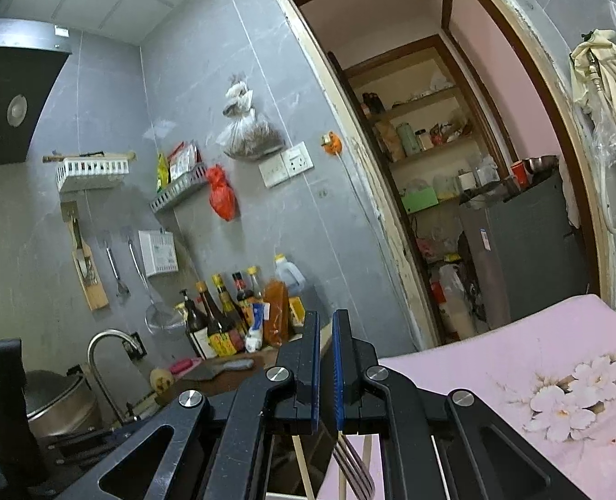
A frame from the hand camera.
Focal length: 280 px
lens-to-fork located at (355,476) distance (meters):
0.11
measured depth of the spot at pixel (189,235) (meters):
1.05
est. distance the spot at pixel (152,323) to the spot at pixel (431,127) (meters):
2.10
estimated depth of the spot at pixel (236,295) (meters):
1.00
